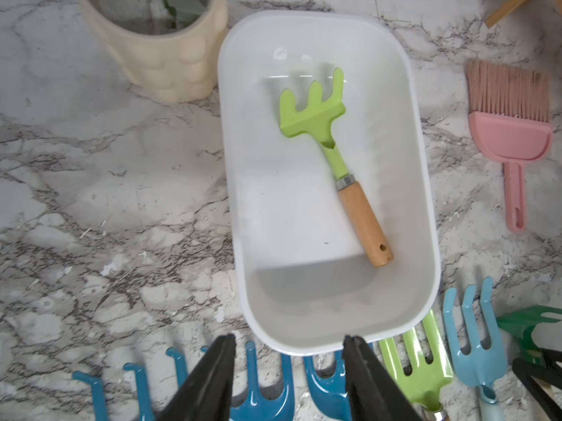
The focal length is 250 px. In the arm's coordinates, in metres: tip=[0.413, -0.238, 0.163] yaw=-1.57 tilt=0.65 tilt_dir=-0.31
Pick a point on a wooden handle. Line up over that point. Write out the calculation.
Wooden handle: pixel (366, 224)
Spot straight below the gripper: (254, 287)
Error right in the image ≈ 0.103 m
Error up in the image ≈ 0.055 m
Image right, in the arm's axes = (cos(yaw), sin(yaw)) = (cos(-1.57), sin(-1.57)) = (0.001, -1.000)
Image up, in the arm's axes = (-sin(yaw), cos(yaw)) = (1.000, 0.001)
Move = error right * image right + error up * image up = 0.103 * (0.001, -1.000) + 0.055 * (1.000, 0.001) = (0.055, -0.103) m
Goal = tip + move = (0.413, -0.238) + (0.055, -0.103) = (0.468, -0.341) m
Distance to move = sqrt(0.055^2 + (-0.103)^2) = 0.117 m
Lined up before the move (within 0.02 m)? 0.117 >= 0.02, so no
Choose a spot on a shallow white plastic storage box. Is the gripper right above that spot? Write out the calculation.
Shallow white plastic storage box: pixel (284, 218)
Spot straight below the gripper: (254, 287)
Error right in the image ≈ 0.029 m
Error up in the image ≈ 0.061 m
Image right, in the arm's axes = (cos(yaw), sin(yaw)) = (cos(-1.57), sin(-1.57)) = (0.001, -1.000)
Image up, in the arm's axes = (-sin(yaw), cos(yaw)) = (1.000, 0.001)
Move = error right * image right + error up * image up = 0.029 * (0.001, -1.000) + 0.061 * (1.000, 0.001) = (0.061, -0.029) m
Goal = tip + move = (0.413, -0.238) + (0.061, -0.029) = (0.474, -0.267) m
Distance to move = sqrt(0.061^2 + (-0.029)^2) = 0.068 m
Lined up (within 0.02 m)? 0.068 >= 0.02, so no
